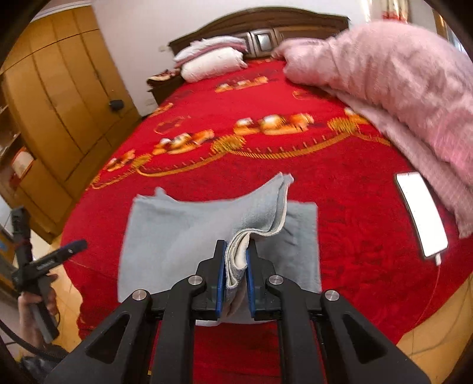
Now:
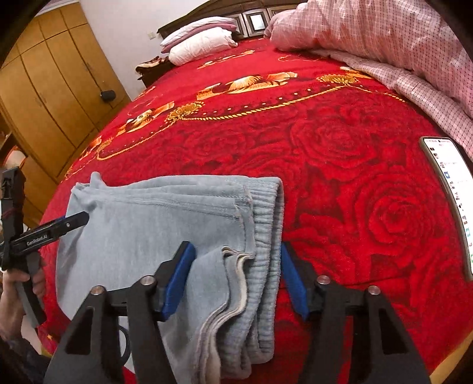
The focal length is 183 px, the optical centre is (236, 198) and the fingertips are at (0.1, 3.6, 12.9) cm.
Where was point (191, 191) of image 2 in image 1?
[271, 214]
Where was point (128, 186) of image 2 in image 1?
[205, 204]
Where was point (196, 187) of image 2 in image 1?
[274, 210]
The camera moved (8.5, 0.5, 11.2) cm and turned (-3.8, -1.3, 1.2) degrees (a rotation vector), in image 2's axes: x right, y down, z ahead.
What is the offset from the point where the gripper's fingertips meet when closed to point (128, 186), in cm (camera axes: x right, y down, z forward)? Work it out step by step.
Match in image 1: (205, 204)
Lens distortion: too large to triangulate
Depth ≈ 16.5 cm
Right of the camera ≈ -11.2 cm
Down from the camera ≈ -1.2 cm
Offset = (right, down, depth) - fingertips = (-11.2, -1.2, 16.5) - (0.1, 3.6, 12.9) = (-11.3, -4.8, 3.6) cm
Between the fingers? no
